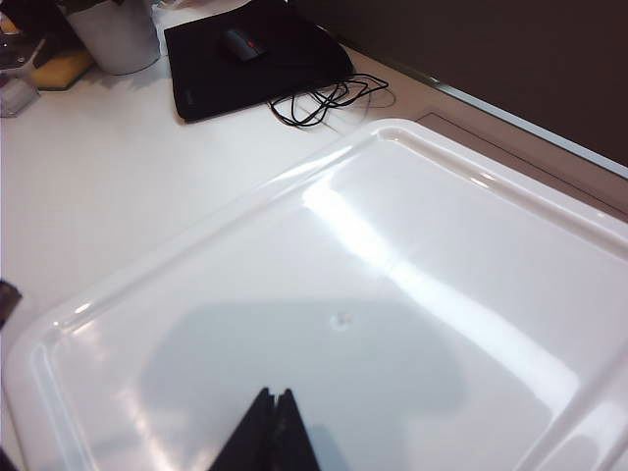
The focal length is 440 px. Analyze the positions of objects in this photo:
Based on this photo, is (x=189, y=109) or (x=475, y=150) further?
(x=189, y=109)

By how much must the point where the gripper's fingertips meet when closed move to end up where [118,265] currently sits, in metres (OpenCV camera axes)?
(-0.219, -0.002, 0.411)

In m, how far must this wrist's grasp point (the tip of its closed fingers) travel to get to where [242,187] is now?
0.492

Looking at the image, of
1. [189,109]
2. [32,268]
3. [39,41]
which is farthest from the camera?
[39,41]

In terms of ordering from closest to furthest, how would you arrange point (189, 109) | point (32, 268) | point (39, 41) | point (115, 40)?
1. point (32, 268)
2. point (189, 109)
3. point (115, 40)
4. point (39, 41)

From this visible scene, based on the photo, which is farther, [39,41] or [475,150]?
[39,41]

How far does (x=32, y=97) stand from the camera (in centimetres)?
82.6

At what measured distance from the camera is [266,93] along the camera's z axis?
2.298 ft

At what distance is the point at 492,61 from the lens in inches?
21.63

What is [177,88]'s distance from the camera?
0.740 meters

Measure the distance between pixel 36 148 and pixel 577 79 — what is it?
756mm

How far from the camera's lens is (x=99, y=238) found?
1.778 feet

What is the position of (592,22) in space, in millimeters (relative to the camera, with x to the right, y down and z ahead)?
(258, -201, 422)

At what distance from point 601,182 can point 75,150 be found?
715 millimetres

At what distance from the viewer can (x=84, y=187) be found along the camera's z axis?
61.9 centimetres

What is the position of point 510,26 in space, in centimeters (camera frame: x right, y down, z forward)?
(21.3, -23.1, 50.0)

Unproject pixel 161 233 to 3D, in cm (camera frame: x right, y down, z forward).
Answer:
(-18.9, -0.1, 53.3)

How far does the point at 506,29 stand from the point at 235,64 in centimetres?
44.3

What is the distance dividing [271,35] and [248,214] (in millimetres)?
457

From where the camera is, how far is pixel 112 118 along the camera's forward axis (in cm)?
74.2

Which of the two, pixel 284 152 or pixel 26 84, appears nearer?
pixel 284 152

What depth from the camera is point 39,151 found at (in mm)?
702

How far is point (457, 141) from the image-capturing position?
22.43 inches

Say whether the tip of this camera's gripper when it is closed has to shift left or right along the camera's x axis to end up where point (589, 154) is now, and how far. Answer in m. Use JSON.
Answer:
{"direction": "right", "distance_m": 0.317}

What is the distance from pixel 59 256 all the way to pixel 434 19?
0.556 meters

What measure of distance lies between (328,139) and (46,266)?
382 millimetres
